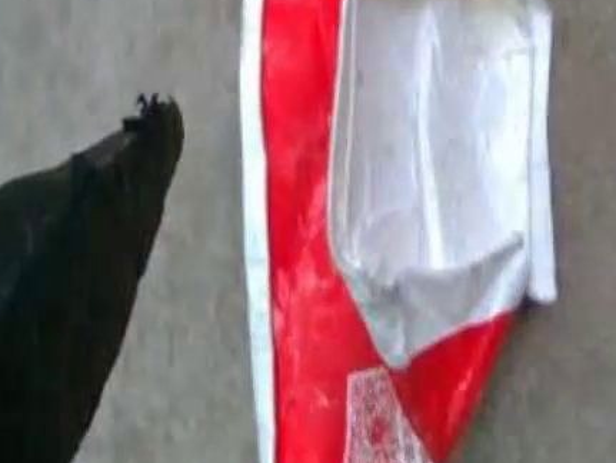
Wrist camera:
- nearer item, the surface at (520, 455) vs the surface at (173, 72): the surface at (520, 455)
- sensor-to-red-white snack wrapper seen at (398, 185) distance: 18.1cm
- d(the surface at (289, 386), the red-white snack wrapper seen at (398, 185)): 6.3cm
